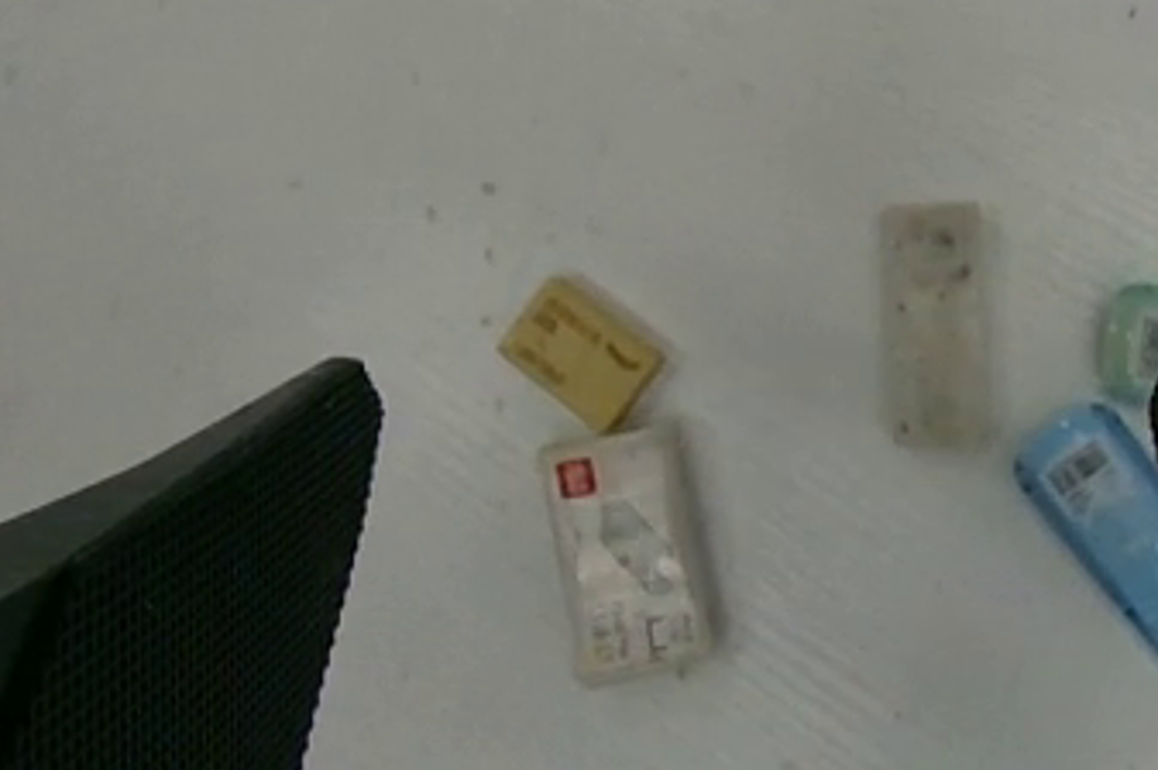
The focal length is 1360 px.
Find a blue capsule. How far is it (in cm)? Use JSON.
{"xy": [1121, 507], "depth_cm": 28.9}
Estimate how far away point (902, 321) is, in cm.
30.2
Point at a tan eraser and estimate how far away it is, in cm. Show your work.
Location: (582, 352)
Opposite edges: (525, 301), (644, 400)
Span in pixels = √((644 − 525)² + (400 − 301)²) = 155 px
Physical span ≈ 3.6 cm
Distance = focal length × physical span / span in pixels = 1360 × 3.6 / 155 = 31.6 cm
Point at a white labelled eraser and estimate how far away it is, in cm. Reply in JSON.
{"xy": [630, 555], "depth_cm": 30.1}
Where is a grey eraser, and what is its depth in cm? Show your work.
Location: (936, 324)
Opposite edges: (933, 203), (939, 447)
Span in pixels = √((939 − 933)² + (447 − 203)²) = 244 px
Physical span ≈ 5.4 cm
Distance = focal length × physical span / span in pixels = 1360 × 5.4 / 244 = 30.1 cm
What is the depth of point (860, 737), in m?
0.30
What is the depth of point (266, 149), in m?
0.34
